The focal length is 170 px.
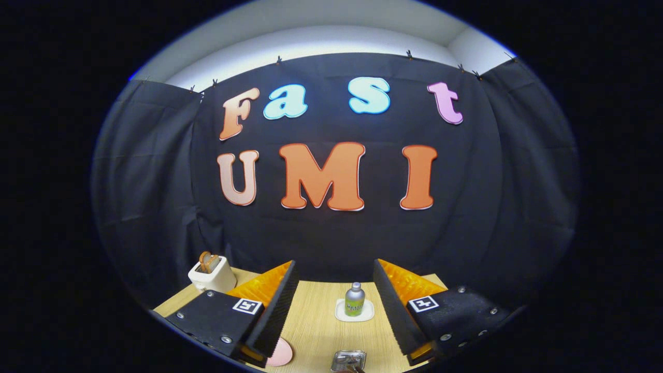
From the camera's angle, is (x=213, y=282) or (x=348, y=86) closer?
(x=213, y=282)

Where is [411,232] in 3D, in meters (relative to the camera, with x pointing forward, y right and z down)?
(0.670, 0.331, 0.197)

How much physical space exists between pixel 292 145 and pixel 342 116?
0.25 meters

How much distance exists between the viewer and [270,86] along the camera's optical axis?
65.1 cm

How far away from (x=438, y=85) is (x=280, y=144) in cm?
82.7

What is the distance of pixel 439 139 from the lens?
0.58 m

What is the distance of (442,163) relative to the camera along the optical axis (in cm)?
59.3

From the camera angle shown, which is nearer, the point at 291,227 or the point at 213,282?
the point at 213,282

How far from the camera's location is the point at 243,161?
2.390 feet

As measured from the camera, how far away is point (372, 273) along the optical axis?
73.0 centimetres

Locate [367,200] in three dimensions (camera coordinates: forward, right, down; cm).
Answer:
(67.2, 12.8, 3.4)

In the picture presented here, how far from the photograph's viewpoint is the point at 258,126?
0.69 m

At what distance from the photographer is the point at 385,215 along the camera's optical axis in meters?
0.67

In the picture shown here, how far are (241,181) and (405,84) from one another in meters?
0.94

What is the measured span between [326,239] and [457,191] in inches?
24.98

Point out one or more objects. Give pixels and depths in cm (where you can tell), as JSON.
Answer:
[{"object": "light wooden table", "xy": [316, 321]}, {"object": "shiny metal cutlery holder", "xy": [348, 359]}, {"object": "small silver bottle", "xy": [355, 299], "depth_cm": 39.1}, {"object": "white toaster", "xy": [214, 275], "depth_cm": 40.8}, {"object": "pink plate", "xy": [282, 355]}]

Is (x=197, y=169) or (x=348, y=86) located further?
(x=197, y=169)

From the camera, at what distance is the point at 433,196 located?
62.5 centimetres
